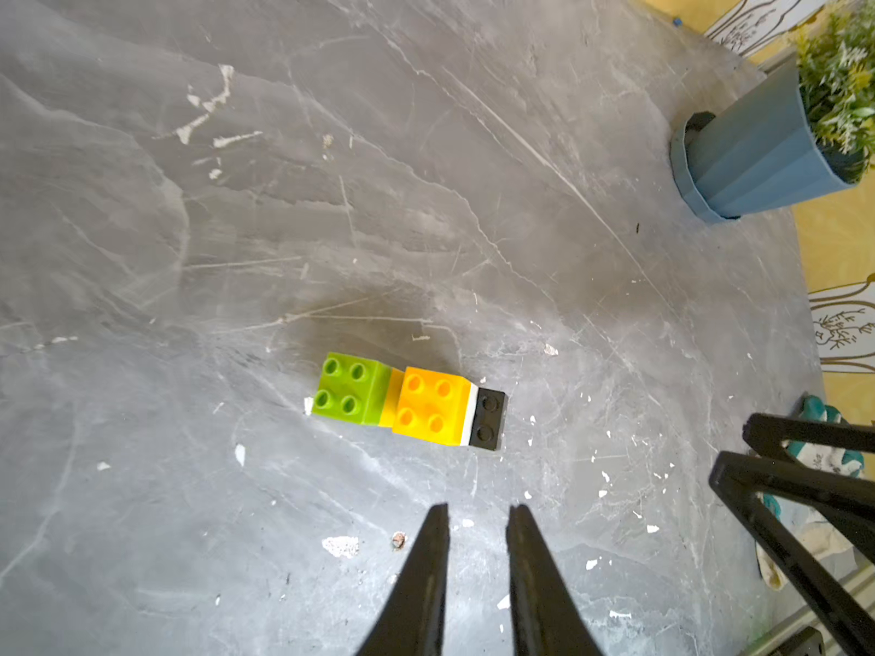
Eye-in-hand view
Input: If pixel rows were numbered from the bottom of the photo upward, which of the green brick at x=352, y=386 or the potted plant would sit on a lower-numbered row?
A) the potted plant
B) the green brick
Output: B) the green brick
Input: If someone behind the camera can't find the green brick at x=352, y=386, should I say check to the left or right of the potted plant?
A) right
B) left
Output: B) left
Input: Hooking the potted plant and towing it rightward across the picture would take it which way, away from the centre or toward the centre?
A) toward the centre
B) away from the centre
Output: B) away from the centre
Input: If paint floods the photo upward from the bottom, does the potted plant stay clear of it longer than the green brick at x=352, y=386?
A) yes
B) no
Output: A) yes
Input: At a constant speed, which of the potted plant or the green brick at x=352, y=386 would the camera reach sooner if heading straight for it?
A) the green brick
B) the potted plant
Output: A) the green brick
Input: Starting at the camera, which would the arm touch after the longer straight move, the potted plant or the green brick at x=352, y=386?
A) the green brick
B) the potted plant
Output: B) the potted plant
